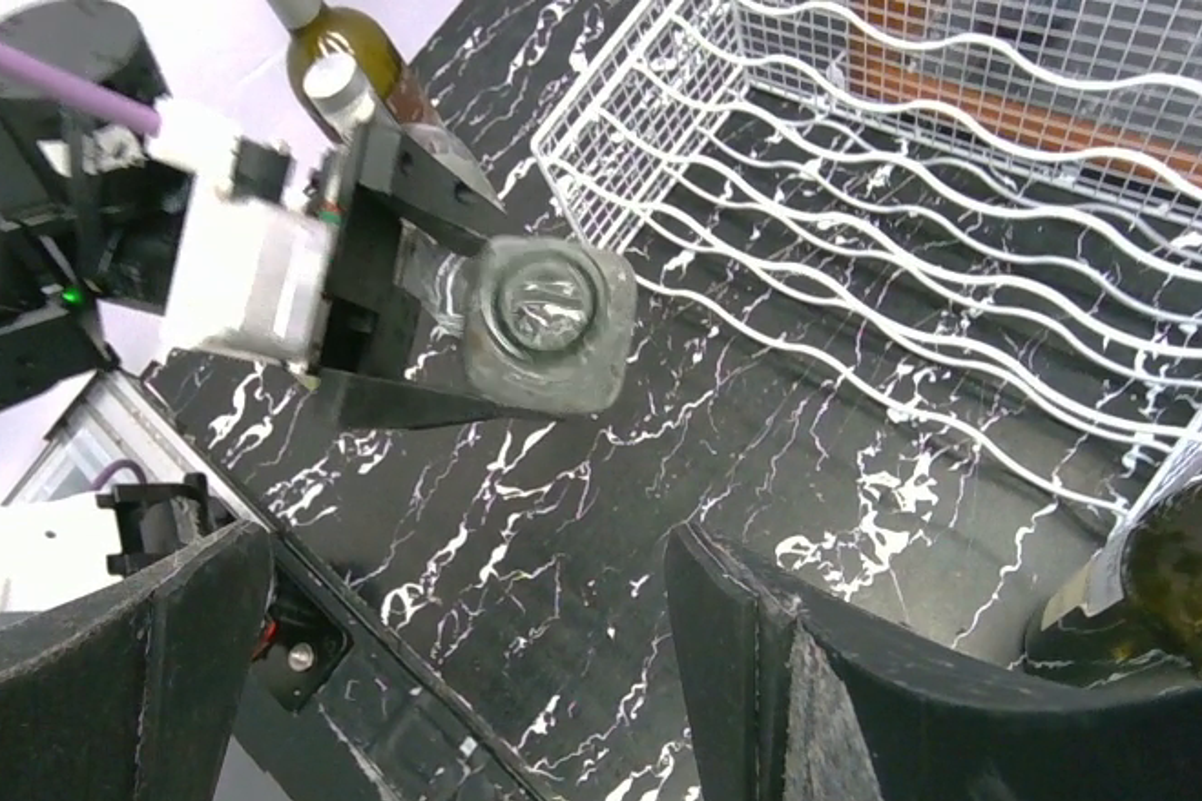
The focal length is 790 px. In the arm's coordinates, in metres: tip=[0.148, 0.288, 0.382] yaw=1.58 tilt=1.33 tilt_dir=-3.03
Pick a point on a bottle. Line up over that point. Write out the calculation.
Bottle: at (1193, 619)
Where the gripper would land: (740, 723)
Error right in the picture: about 0.163 m
Error up in the picture: about 0.003 m
Picture right, in the arm's axes = (cos(yaw), sin(yaw)) = (cos(1.58), sin(1.58)) = (-0.009, 1.000)
Picture up, in the arm's axes = (-sin(yaw), cos(yaw)) = (-1.000, -0.009)
Move = error right * picture right + error up * picture up = 0.163 * (-0.009, 1.000) + 0.003 * (-1.000, -0.009) = (-0.004, 0.163) m
Goal = tip + move = (0.148, 0.288) + (-0.004, 0.163) = (0.144, 0.451) m
Distance to move = sqrt((-0.004)^2 + 0.163^2) = 0.163 m
Lined up to begin with (within 0.02 m)? 0.163 >= 0.02, so no
